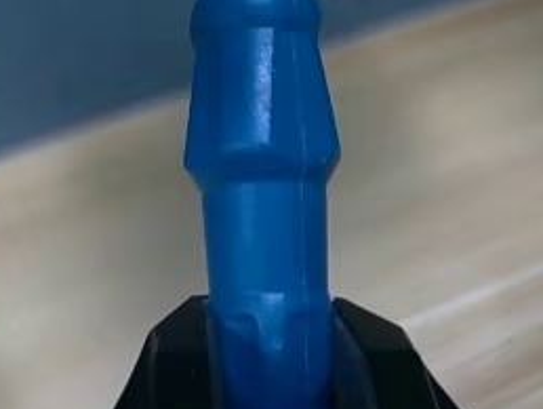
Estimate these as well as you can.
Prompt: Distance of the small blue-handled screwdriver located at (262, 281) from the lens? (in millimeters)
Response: 119 mm.

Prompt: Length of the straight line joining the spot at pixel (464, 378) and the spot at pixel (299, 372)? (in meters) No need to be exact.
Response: 0.10 m.

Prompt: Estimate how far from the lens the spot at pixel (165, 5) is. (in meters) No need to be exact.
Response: 0.22 m.

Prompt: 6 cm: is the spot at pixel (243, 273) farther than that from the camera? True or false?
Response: True.

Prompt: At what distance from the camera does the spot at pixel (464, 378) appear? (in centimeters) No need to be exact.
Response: 20 cm.

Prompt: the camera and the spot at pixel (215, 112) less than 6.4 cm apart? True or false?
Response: False.

